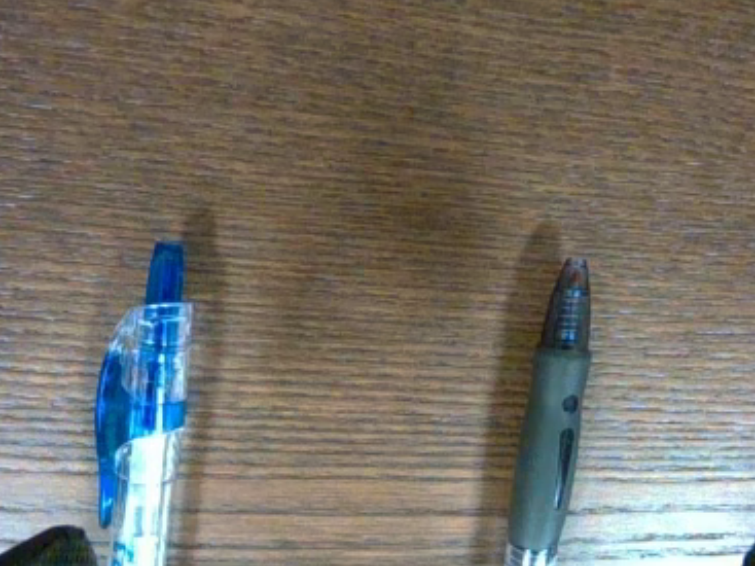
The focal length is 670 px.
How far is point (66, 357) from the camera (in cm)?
12.4
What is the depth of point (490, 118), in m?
0.125
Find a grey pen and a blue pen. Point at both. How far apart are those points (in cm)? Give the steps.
Grey pen: at (550, 429), depth ≈ 12.6 cm
Blue pen: at (145, 371), depth ≈ 11.7 cm
Difference in the image plane ≈ 7.3 cm
Depth difference = 12.6 - 11.7 = 0.9 cm
Total distance = √(difference in the image plane² + depth difference²) = √(7.3² + 0.9²) = 7.4 cm
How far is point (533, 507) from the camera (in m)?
0.128
